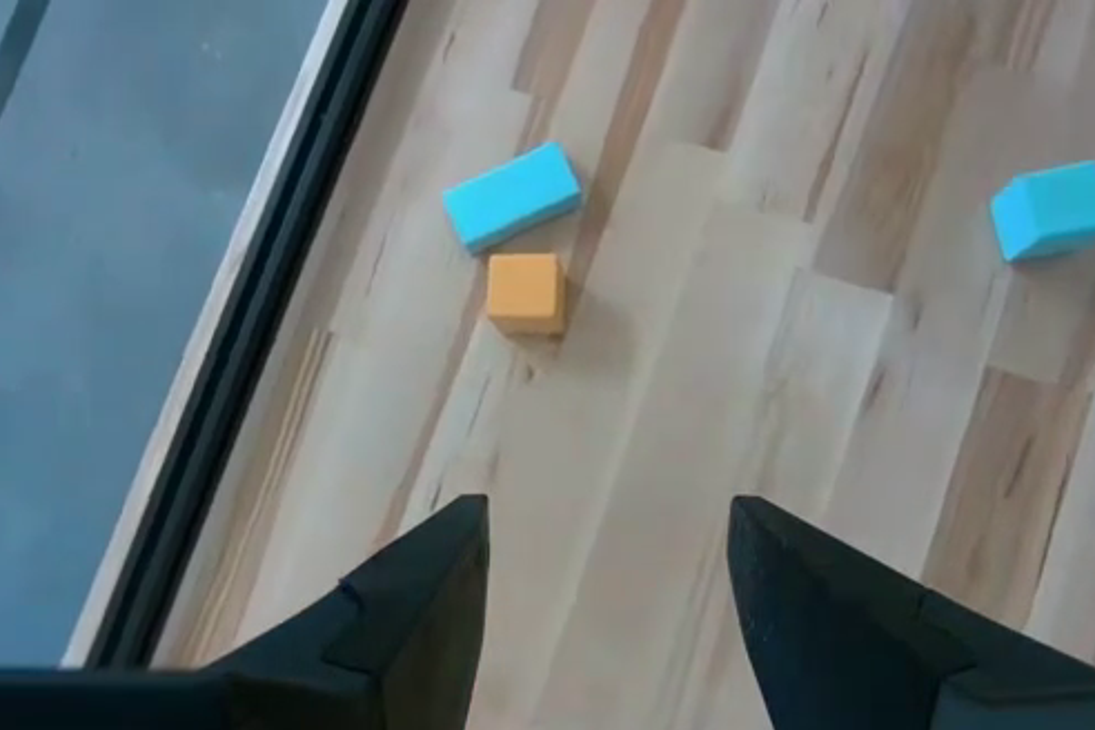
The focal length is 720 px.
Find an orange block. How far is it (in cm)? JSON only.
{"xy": [526, 290], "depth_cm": 31.6}
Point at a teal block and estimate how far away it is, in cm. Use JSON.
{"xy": [513, 192], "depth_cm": 33.9}
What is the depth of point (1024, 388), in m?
0.307
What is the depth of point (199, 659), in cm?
34.7
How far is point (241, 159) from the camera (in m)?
1.385
